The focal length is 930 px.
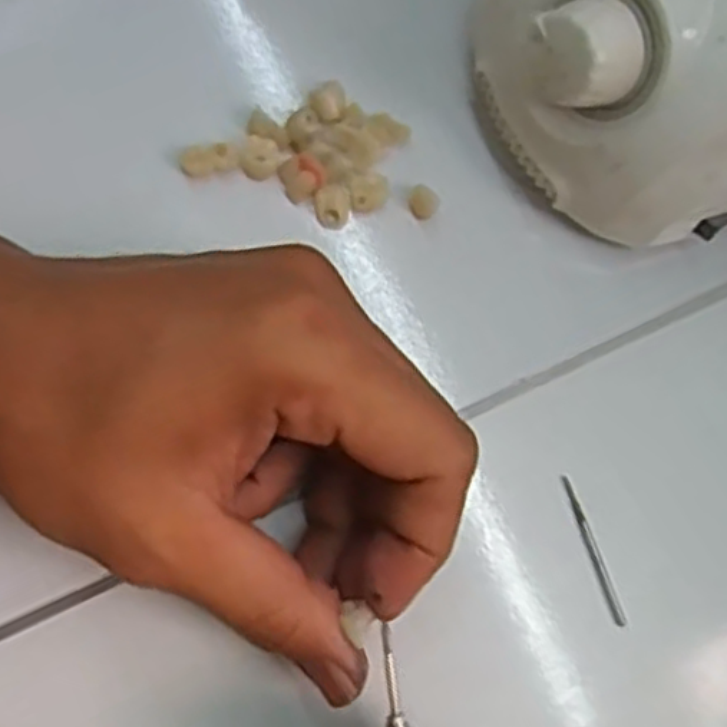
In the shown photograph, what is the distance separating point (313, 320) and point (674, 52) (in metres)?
0.118

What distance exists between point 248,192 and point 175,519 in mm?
119

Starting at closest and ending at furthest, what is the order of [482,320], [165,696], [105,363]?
[105,363] < [165,696] < [482,320]

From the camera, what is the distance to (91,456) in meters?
0.207

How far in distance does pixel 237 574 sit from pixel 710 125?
16.4 cm

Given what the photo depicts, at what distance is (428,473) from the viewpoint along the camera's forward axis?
0.705 feet

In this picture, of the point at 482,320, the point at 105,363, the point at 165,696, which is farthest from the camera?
the point at 482,320

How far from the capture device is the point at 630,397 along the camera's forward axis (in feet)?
0.929

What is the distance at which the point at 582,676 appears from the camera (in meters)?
0.266

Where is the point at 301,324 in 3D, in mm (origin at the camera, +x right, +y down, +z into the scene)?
(-14, -9, 202)

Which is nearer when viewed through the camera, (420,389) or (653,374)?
(420,389)

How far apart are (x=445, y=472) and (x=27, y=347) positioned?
0.099 metres

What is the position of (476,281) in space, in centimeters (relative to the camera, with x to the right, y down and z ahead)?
(3.5, -2.6, 28.9)

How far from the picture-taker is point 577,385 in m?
0.283

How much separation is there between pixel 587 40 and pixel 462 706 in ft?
0.597

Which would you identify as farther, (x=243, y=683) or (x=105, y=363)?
(x=243, y=683)

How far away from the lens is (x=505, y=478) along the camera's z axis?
27.5cm

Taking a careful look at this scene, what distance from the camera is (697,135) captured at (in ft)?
0.785

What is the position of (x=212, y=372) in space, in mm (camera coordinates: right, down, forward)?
(-33, 2, 202)

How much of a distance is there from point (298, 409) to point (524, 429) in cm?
9.6

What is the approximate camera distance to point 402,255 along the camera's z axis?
0.949 feet

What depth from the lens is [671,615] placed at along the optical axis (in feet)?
0.883

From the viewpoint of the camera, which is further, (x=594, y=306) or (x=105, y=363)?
(x=594, y=306)
